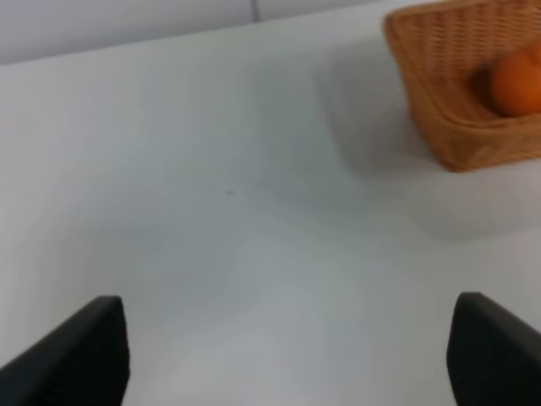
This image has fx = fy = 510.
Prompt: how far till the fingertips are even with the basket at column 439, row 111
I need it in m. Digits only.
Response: 0.325

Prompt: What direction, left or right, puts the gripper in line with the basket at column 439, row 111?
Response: right

